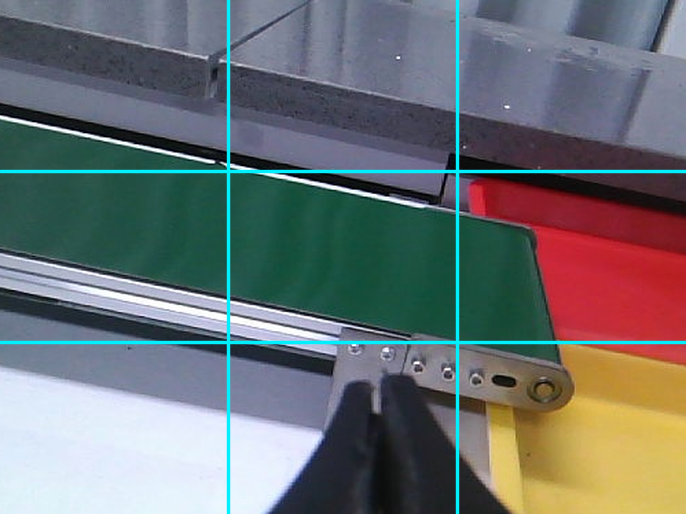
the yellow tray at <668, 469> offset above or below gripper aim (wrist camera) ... Down by 17.4 centimetres
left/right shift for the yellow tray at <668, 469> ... Right by 15.6 centimetres
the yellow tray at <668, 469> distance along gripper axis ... 20.9 centimetres
